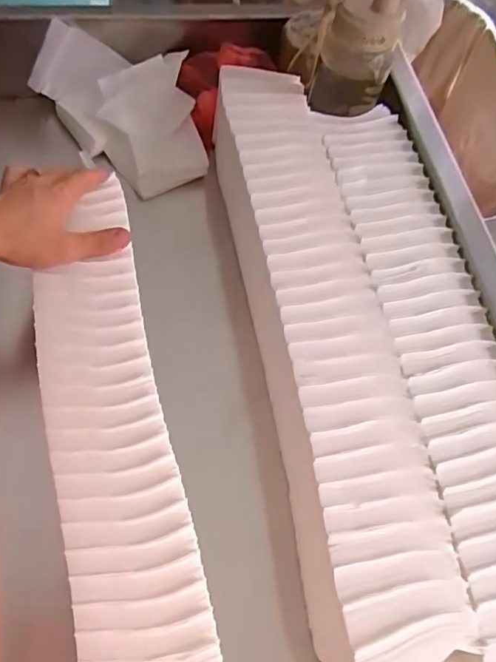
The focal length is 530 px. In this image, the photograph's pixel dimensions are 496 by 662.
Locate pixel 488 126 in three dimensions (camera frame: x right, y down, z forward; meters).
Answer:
(0.540, -0.458, 1.372)

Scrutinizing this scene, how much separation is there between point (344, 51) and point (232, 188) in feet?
0.82

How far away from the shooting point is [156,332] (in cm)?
63.7

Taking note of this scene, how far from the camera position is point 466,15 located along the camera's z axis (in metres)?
1.36

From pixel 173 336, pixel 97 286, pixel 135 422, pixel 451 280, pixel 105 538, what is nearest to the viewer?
pixel 105 538

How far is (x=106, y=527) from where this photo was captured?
0.36 meters

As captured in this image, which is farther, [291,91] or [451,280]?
[291,91]

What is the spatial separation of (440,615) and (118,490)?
243 mm

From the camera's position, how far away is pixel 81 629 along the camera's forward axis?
1.052ft

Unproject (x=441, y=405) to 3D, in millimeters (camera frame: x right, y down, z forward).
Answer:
(158, 66, 461)

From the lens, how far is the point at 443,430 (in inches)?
17.68

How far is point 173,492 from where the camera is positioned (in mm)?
382

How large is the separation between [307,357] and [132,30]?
501 mm

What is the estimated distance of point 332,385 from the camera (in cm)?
45.5

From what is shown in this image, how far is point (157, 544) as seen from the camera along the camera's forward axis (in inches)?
14.15

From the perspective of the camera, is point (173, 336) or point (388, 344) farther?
point (173, 336)

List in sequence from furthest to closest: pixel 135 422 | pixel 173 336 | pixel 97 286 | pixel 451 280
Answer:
1. pixel 173 336
2. pixel 451 280
3. pixel 97 286
4. pixel 135 422

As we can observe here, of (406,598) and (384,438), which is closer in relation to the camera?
(406,598)

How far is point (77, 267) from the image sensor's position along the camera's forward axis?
0.48 meters

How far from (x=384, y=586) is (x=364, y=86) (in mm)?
548

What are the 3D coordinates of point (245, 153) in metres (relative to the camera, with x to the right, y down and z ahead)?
(-0.007, -0.181, 0.585)

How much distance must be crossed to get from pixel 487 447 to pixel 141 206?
0.47 metres

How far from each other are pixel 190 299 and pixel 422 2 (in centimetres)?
58.3
